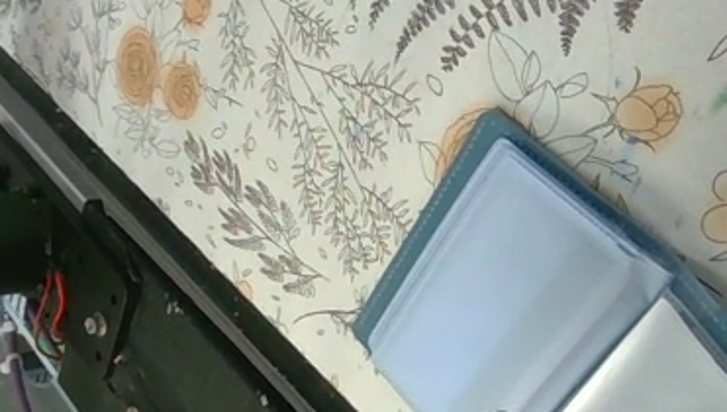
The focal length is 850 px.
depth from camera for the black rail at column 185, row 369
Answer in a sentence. From the viewpoint of this photo, the black rail at column 185, row 369 is 0.42 m away.
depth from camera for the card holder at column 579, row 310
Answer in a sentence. From the viewpoint of this photo, the card holder at column 579, row 310 is 0.27 m away.
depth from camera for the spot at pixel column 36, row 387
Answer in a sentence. From the viewpoint of this photo, the spot at pixel column 36, row 387 is 0.54 m away.
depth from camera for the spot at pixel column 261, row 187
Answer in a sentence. From the viewpoint of this photo, the spot at pixel column 261, row 187 is 0.38 m away.
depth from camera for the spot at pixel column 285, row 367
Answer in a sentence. From the viewpoint of this photo, the spot at pixel column 285, row 367 is 0.38 m away.
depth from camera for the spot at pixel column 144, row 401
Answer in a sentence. From the viewpoint of this photo, the spot at pixel column 144, row 401 is 0.44 m away.
